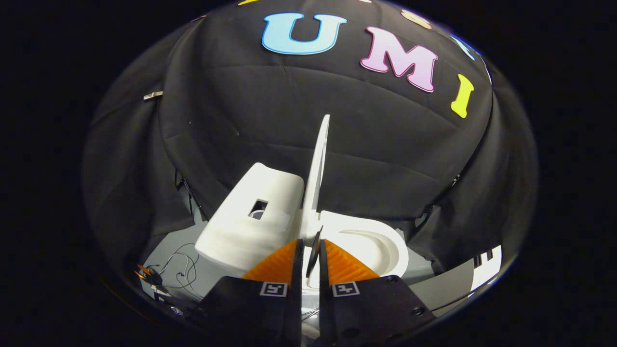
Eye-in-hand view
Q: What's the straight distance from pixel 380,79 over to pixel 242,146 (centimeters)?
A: I'd say 78.9 cm.
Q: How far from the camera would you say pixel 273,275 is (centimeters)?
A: Depth: 7.9 cm.
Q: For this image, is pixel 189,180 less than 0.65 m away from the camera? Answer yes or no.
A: No.
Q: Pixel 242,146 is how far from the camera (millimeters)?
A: Around 776 mm.
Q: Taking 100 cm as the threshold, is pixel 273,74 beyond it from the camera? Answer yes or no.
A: No.
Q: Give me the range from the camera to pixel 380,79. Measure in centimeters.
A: Pixel 380,79 sits about 49.0 cm away.
